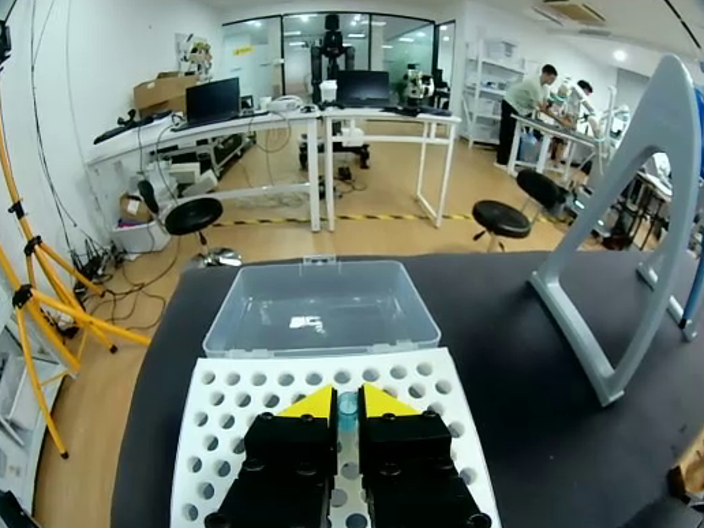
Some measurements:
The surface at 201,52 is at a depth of 295.6 centimetres.
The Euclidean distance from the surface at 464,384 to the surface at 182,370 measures 21.6 centimetres.
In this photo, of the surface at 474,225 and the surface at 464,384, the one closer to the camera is the surface at 464,384.
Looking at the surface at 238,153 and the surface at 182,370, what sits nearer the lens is the surface at 182,370.
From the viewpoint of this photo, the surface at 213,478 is 8.0 centimetres away.
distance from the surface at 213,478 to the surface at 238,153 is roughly 379.5 centimetres
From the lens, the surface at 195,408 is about 10.6 centimetres away.
